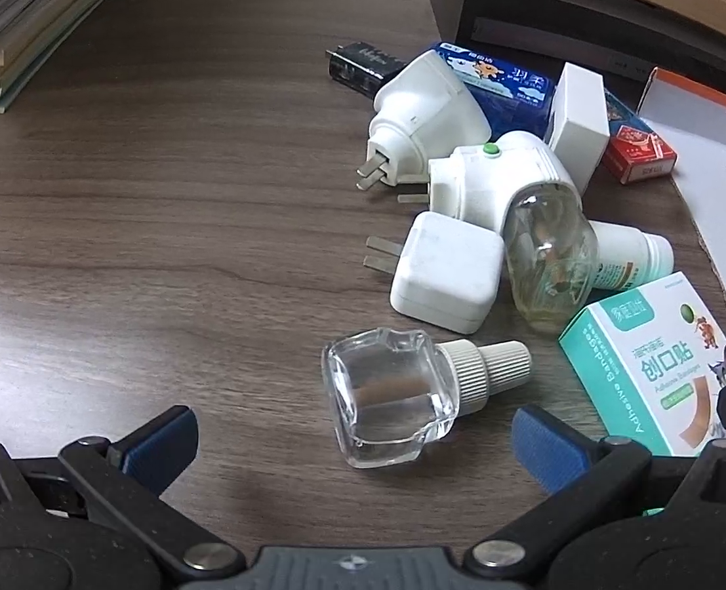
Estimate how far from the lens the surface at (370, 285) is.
Roughly 21.6 cm

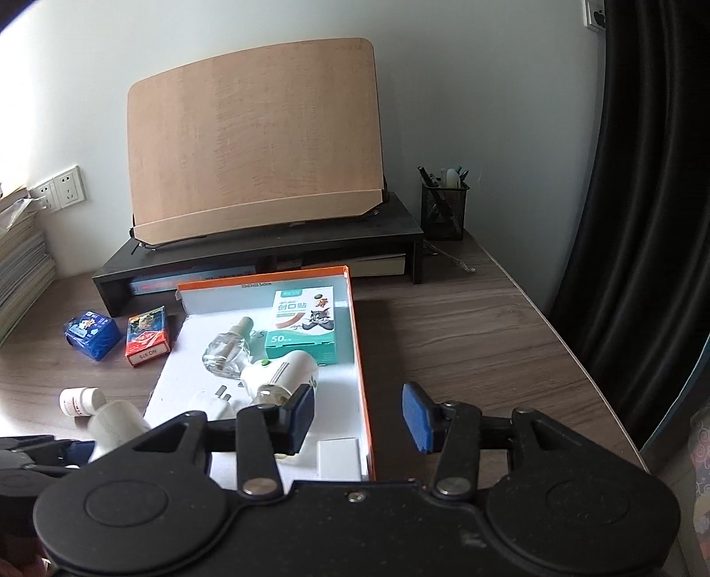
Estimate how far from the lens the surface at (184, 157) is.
Roughly 39.6 cm

